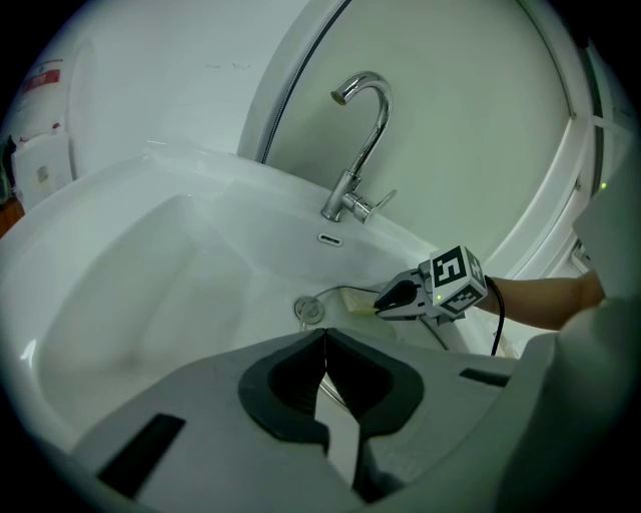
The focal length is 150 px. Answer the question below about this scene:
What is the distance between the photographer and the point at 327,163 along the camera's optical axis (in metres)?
0.422

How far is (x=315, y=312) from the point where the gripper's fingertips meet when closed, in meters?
0.208

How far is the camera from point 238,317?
0.224m

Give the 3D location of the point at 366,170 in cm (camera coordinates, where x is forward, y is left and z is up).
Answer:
(43.9, -14.2, 27.5)

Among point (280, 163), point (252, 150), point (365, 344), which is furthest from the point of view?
point (280, 163)

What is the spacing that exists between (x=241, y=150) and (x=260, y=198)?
148 mm

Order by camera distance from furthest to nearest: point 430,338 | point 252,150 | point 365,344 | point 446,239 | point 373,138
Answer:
point 446,239, point 252,150, point 430,338, point 373,138, point 365,344

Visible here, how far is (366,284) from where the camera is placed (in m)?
0.383

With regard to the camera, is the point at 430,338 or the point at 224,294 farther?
the point at 430,338

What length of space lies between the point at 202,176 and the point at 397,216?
61.2cm

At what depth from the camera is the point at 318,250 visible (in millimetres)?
313

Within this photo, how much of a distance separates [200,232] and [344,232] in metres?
0.288

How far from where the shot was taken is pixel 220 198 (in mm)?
231

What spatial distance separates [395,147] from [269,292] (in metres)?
0.547

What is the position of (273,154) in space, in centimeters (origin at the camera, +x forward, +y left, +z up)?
(39.6, 14.5, 30.6)

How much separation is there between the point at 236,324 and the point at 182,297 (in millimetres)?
100

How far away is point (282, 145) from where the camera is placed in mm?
383

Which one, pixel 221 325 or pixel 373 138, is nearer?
pixel 221 325

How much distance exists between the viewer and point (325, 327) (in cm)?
29.2

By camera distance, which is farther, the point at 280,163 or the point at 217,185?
the point at 280,163

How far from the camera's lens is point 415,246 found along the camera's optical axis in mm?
450

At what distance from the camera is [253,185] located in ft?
0.944

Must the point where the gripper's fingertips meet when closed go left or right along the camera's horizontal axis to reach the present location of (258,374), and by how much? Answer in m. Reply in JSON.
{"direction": "left", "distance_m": 0.034}

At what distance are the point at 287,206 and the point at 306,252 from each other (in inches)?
4.00

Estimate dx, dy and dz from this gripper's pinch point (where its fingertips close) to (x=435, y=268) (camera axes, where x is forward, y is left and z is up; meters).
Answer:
(0.092, -0.167, 0.035)

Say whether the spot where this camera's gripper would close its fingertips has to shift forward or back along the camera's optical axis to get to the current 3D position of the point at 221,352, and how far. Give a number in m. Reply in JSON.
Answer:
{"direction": "forward", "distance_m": 0.062}

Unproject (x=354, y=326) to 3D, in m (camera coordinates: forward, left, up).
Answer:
(0.313, -0.071, -0.156)
